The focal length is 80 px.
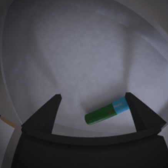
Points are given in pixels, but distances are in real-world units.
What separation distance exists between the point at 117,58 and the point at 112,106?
5.9cm

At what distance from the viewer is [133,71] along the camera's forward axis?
0.273 ft

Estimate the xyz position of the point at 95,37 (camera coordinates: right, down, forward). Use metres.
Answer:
(0.010, -0.043, 0.068)

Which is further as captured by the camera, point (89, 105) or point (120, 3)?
point (89, 105)

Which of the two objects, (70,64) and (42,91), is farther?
(42,91)

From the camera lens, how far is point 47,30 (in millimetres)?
65

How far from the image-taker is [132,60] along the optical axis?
0.08 m

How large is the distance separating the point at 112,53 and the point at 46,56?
6.9 centimetres

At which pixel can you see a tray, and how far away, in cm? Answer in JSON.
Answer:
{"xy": [89, 60], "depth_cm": 8.1}

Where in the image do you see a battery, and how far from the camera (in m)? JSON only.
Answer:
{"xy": [107, 111], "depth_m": 0.101}

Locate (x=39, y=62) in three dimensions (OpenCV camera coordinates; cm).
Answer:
(-5.1, -2.5, 8.4)

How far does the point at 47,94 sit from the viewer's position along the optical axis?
0.11 m

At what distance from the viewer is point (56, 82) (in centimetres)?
9.8

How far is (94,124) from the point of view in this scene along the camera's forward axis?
0.15 meters

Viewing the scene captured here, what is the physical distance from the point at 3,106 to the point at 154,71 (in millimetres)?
357

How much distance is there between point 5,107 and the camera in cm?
16.3

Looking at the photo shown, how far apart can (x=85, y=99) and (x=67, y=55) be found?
61 mm

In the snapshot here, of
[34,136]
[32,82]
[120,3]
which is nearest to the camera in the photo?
[120,3]

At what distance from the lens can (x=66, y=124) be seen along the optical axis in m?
0.15
